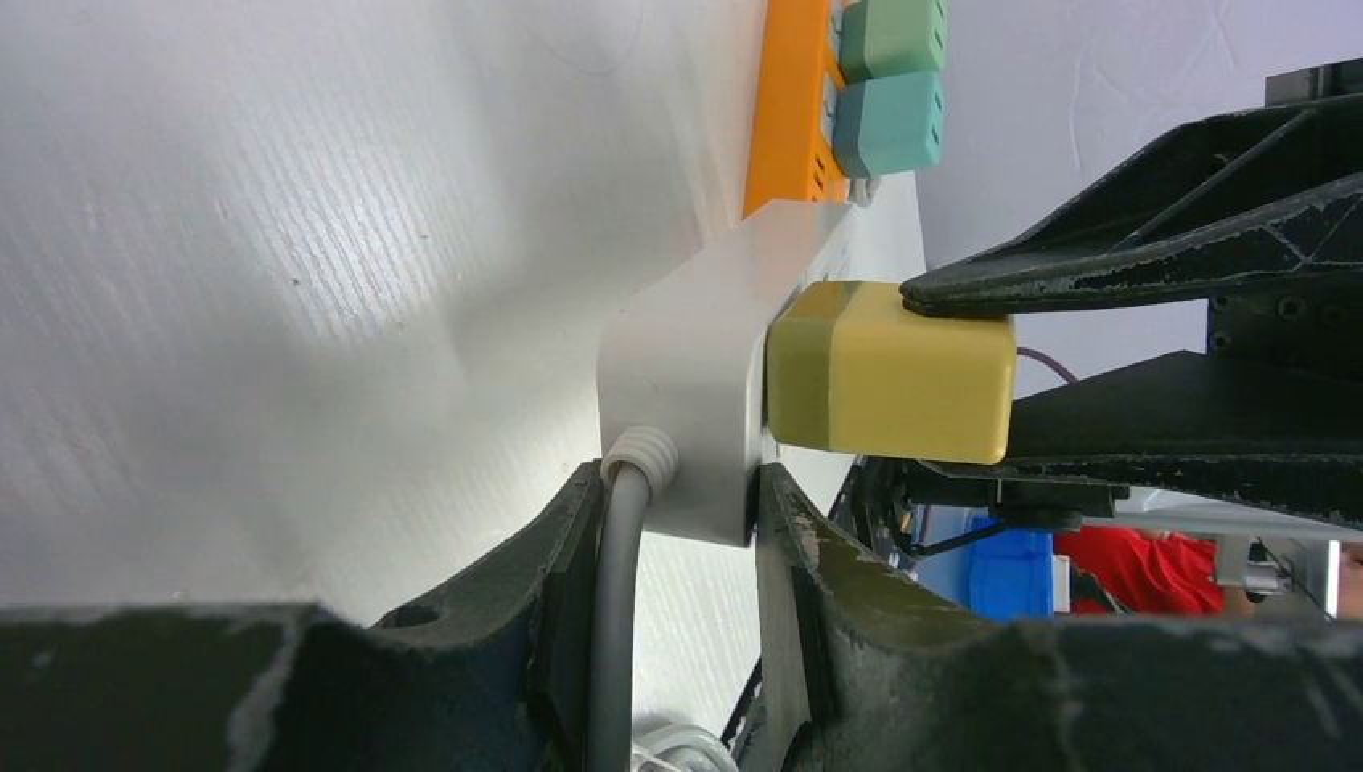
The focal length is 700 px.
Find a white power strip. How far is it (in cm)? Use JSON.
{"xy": [683, 341], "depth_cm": 13.0}
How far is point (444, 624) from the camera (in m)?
0.07
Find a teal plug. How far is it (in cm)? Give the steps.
Pixel: (888, 124)
Edges: (832, 134), (942, 117)
Apparent size = √((942 - 832)² + (134 - 117)²) = 111 px
Real size ≈ 4.9 cm
Distance from the camera = focal length · real size / apparent size = 700 · 4.9 / 111 = 30.9 cm
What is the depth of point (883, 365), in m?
0.13
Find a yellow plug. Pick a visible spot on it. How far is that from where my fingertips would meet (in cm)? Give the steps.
Where the fingertips would meet: pixel (683, 475), depth ≈ 14.9 cm
Yellow plug: pixel (888, 378), depth ≈ 12.6 cm
Forward = object depth - fingertip depth = 12.6 - 14.9 = -2.3 cm
Right of the fingertips ≈ 3.7 cm
Down from the fingertips ≈ -2.0 cm
Total distance = √(forward² + right² + down²) = √((-2.3)² + 3.7² + (-2.0)²) = 4.8 cm
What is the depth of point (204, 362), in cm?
12.1
